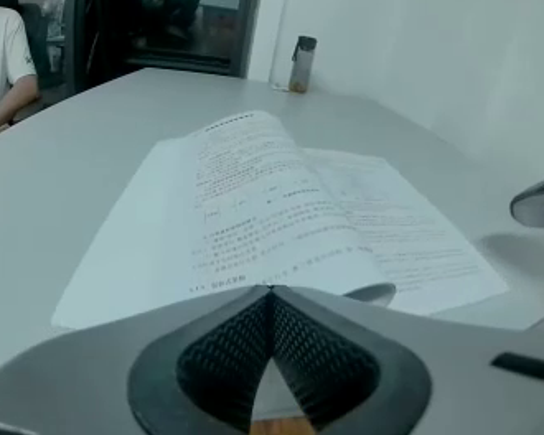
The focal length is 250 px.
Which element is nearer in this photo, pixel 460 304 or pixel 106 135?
pixel 460 304

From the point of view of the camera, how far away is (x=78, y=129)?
0.297 meters

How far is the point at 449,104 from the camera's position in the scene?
652mm

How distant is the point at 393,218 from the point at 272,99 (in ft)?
1.694

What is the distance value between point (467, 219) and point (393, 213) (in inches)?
4.70

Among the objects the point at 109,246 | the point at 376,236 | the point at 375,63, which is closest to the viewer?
the point at 109,246

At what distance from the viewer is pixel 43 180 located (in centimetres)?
19.9

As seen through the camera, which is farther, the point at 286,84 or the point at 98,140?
the point at 286,84

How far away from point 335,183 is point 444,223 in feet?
0.441

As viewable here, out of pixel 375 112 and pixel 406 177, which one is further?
pixel 375 112

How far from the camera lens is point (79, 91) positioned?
39.97 inches

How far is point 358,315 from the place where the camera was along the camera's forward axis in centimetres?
8.5

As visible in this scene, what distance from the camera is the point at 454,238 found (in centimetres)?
23.3

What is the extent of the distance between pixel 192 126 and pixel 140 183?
0.183 metres

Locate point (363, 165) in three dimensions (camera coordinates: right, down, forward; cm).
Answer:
(13.2, -7.2, 33.9)

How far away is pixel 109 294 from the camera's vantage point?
139 millimetres

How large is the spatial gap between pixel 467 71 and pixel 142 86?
96.1cm

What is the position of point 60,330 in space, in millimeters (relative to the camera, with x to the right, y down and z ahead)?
(-117, 69, 113)

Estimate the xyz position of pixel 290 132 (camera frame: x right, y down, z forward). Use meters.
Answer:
(0.034, -0.148, 0.417)

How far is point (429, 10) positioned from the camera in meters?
0.627

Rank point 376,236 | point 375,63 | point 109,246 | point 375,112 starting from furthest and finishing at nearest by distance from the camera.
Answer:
point 375,63, point 375,112, point 376,236, point 109,246

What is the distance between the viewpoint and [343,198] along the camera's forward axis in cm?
25.8

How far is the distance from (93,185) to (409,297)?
29.1cm
